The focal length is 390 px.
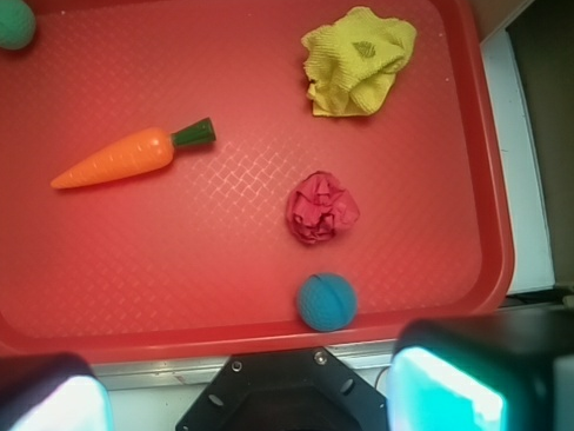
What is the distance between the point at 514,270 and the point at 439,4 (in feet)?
0.735

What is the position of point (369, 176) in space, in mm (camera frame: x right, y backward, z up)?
(64, -305, 30)

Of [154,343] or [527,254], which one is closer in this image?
[154,343]

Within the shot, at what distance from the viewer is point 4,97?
28.1 centimetres

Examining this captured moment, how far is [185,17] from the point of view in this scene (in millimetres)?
306

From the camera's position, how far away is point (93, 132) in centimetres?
28.6

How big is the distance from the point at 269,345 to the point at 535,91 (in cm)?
29.4

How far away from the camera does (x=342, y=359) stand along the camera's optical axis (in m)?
0.277

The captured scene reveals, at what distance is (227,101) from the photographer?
0.300 meters

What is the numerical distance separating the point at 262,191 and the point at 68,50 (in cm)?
19.1

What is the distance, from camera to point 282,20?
314mm

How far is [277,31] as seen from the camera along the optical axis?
313 millimetres

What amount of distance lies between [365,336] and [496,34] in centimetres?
26.0

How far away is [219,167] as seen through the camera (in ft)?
0.960

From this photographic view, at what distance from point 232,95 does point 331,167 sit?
3.70 inches

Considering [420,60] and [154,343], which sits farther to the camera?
[420,60]

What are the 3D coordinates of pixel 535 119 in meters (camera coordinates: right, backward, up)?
(0.205, -0.326, 0.079)

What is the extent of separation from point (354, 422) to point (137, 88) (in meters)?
0.284

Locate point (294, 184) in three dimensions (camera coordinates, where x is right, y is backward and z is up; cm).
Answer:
(0.6, -29.7, 2.4)

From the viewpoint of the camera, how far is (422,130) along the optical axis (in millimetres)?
315
